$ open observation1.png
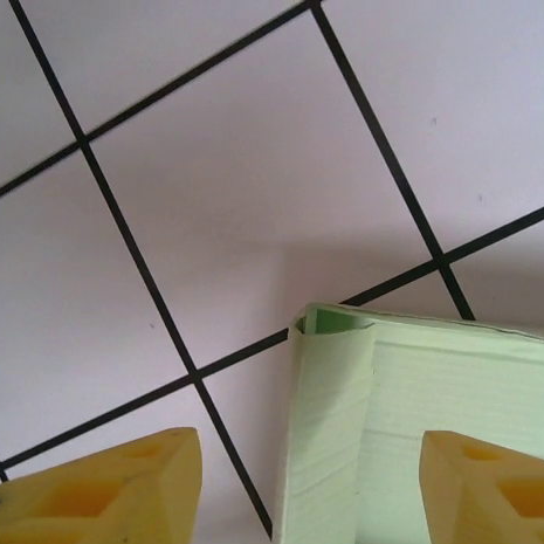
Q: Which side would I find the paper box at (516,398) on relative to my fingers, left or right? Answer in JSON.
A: {"result": "right"}
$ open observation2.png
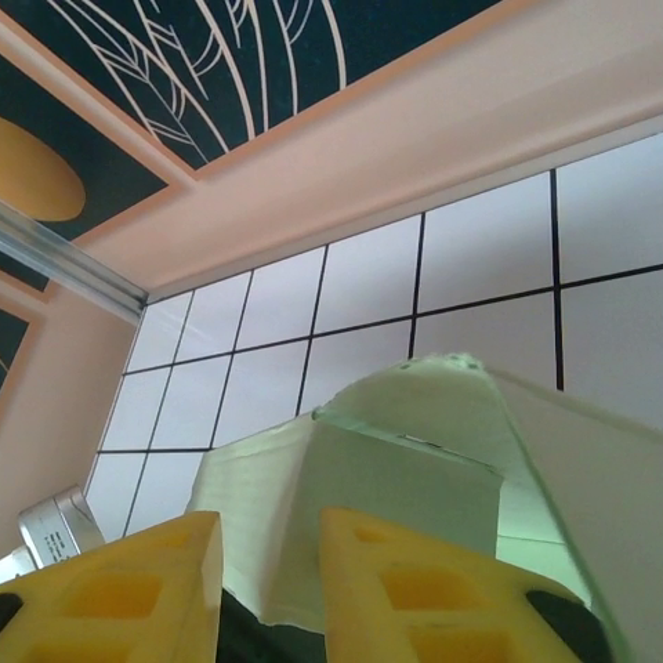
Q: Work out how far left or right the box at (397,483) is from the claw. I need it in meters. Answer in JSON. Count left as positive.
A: {"left_m": -0.026}
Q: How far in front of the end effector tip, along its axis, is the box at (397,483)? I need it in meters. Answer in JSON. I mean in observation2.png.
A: {"result_m": 0.016}
